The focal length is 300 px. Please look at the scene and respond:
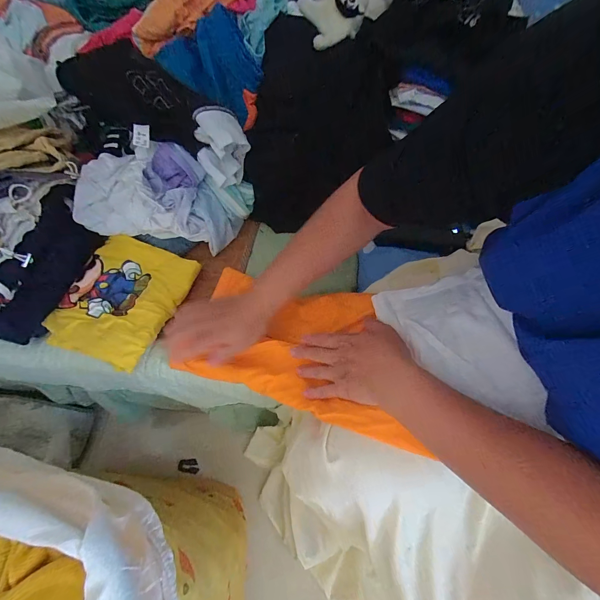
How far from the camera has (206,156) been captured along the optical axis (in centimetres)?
48.0

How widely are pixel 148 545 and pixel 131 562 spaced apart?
41mm

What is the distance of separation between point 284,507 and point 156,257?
640 millimetres

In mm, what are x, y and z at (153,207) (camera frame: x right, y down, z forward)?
(-254, -160, 521)

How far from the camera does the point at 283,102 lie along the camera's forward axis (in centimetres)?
52.5

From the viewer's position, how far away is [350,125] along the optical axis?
0.554 m

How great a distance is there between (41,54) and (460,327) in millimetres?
1077

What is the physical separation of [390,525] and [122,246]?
0.583 metres

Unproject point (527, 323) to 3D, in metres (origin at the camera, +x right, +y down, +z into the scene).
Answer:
(0.197, 0.020, 0.260)

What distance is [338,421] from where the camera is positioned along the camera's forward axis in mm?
336

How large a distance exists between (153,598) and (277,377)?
0.244m

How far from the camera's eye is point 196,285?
0.544 meters

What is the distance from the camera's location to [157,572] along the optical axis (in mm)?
299

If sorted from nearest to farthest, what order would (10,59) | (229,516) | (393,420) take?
1. (393,420)
2. (10,59)
3. (229,516)

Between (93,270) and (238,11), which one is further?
(238,11)

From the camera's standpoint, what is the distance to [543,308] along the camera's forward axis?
0.788 feet

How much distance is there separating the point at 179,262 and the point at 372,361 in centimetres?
38.8

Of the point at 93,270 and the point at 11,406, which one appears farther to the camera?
the point at 11,406

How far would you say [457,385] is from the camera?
1.037 feet

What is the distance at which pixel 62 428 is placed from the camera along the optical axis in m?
0.758

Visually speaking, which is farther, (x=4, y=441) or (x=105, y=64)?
(x=4, y=441)

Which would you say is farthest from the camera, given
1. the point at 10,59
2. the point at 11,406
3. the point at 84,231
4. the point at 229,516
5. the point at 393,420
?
the point at 11,406

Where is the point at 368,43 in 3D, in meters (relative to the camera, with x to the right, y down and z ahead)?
(0.125, -0.468, 0.545)
